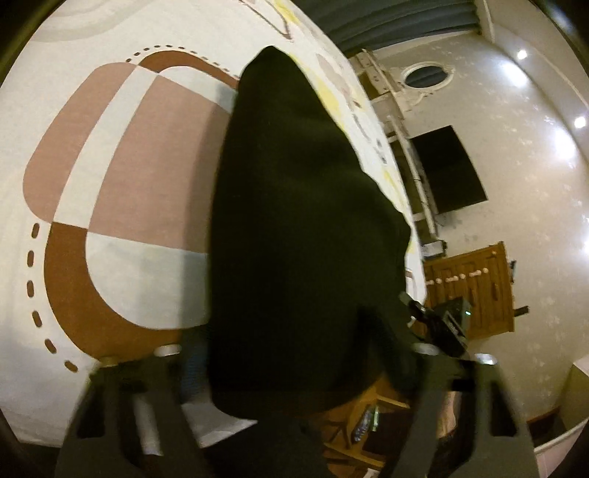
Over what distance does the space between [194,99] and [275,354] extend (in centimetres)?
16.9

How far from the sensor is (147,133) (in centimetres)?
9.4

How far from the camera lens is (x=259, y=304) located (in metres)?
0.096

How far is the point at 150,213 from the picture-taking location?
9.1cm

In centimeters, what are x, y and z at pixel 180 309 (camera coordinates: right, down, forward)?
(-5.4, 3.0, 9.2)

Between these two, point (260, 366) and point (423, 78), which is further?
point (423, 78)

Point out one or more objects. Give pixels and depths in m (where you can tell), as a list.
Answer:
- dark wall-mounted screen (449, 169): 1.521 m
- pants (295, 221)
- wooden cabinet (475, 291): 1.148 m
- white bedsheet (122, 265): 0.075 m

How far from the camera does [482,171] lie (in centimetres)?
147.8

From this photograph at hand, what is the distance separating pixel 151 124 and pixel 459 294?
169.0 centimetres

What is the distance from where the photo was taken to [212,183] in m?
0.126

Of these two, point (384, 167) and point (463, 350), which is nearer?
point (463, 350)

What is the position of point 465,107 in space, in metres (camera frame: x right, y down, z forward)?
(1.859, -1.519, 1.590)

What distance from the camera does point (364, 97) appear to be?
935mm

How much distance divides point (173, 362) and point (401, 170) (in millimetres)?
2112

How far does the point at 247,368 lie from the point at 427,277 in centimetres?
163.1

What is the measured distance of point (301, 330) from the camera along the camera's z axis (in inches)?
3.88

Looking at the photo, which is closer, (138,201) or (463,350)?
(138,201)

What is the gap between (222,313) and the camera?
9.3cm
